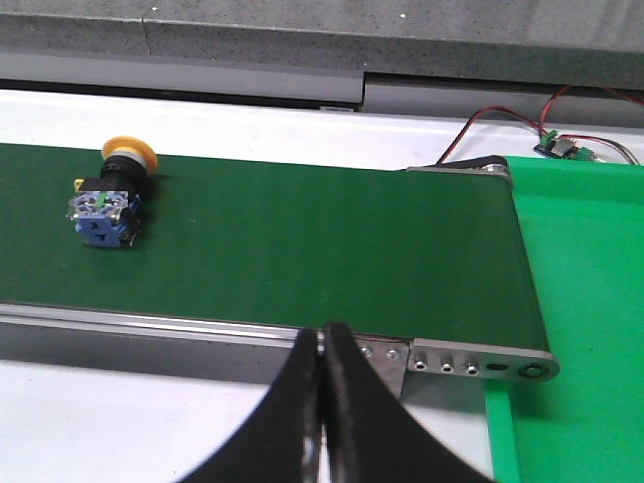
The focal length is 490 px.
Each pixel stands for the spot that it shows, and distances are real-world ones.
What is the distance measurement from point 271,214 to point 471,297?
145mm

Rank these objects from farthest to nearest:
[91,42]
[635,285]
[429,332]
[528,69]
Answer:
[91,42] → [528,69] → [635,285] → [429,332]

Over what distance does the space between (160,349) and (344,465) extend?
28.9 centimetres

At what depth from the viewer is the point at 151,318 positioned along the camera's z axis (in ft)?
0.952

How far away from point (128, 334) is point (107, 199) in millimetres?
87

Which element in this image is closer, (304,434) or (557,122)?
(304,434)

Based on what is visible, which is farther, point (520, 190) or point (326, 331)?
point (520, 190)

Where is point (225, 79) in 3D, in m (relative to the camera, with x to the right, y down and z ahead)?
(-0.103, -0.167, 0.554)

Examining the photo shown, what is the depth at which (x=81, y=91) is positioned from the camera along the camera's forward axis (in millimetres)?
583

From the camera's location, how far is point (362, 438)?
0.228 feet

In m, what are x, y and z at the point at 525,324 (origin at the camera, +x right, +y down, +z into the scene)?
(0.118, 0.054, 0.284)

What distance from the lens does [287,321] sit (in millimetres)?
288

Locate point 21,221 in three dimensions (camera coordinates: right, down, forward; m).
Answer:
(-0.204, -0.005, 0.343)

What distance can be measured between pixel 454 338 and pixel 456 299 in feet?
0.092

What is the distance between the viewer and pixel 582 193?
445mm

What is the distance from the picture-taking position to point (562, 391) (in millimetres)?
324

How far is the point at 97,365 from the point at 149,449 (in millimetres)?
75

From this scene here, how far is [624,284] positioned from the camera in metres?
0.385

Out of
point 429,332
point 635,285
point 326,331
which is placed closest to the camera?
point 326,331

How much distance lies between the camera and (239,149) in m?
0.507

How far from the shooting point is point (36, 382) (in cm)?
33.3

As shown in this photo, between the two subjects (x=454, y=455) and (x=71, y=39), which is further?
(x=71, y=39)

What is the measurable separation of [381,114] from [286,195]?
23.6 cm
